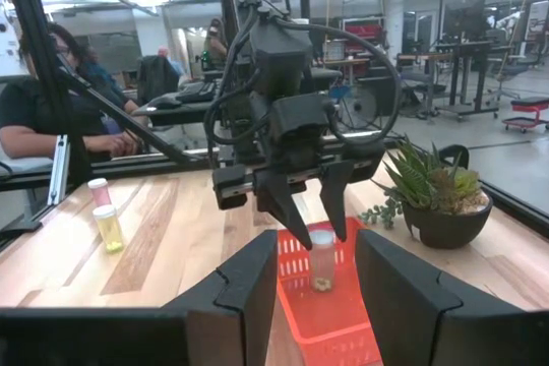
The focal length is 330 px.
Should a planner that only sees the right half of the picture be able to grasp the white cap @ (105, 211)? no
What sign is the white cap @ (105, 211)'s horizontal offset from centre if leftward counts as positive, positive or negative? positive
